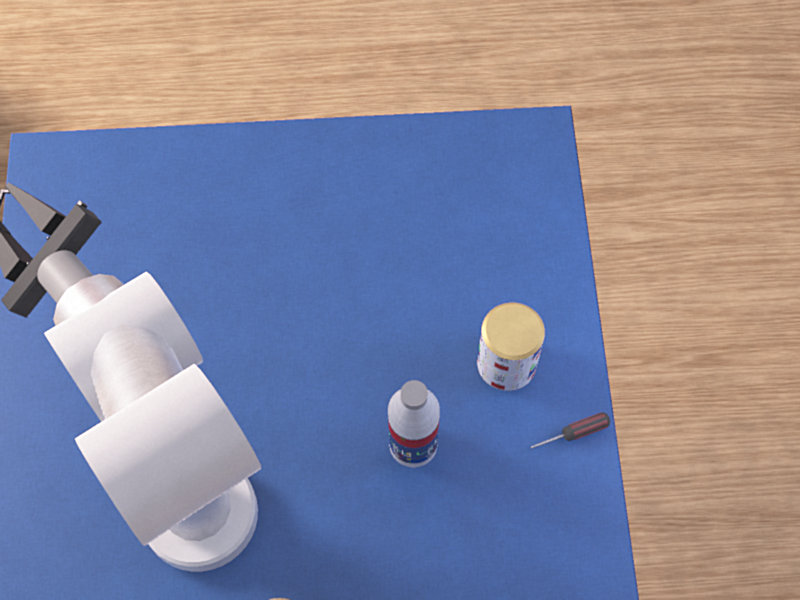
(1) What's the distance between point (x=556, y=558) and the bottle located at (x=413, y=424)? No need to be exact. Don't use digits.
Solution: twenty-five centimetres
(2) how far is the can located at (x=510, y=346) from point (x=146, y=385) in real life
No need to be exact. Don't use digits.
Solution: fifty-two centimetres
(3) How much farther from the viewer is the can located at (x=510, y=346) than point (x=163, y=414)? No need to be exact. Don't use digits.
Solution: forty-six centimetres
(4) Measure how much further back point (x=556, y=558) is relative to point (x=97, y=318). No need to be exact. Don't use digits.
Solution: twenty-nine centimetres
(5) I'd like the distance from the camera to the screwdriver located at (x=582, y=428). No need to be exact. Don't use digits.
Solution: one hundred forty-seven centimetres
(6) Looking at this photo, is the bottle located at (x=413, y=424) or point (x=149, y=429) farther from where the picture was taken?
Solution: the bottle located at (x=413, y=424)
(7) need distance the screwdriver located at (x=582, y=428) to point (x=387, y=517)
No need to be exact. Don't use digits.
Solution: twenty-six centimetres
